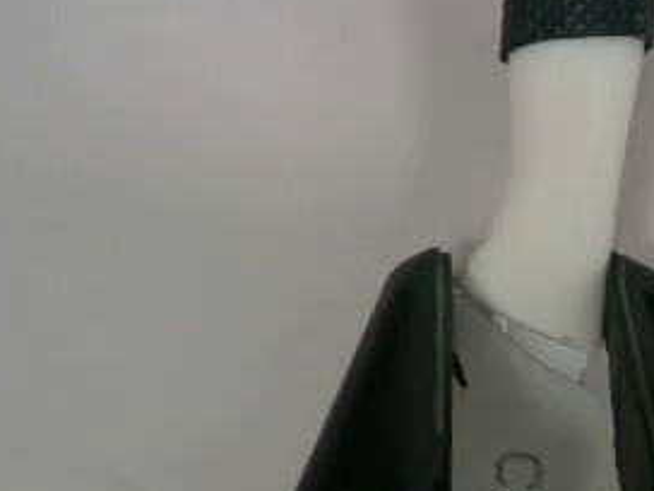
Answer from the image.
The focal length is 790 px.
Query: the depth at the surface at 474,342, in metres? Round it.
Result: about 0.11 metres
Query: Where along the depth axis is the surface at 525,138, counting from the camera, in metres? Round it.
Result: about 0.11 metres
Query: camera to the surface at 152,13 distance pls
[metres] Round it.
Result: about 0.16 metres
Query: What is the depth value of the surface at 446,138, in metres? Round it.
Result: about 0.15 metres
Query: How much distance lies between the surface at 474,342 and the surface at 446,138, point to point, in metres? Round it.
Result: about 0.05 metres
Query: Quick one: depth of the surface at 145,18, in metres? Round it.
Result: about 0.16 metres
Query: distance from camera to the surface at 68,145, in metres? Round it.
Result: about 0.16 metres
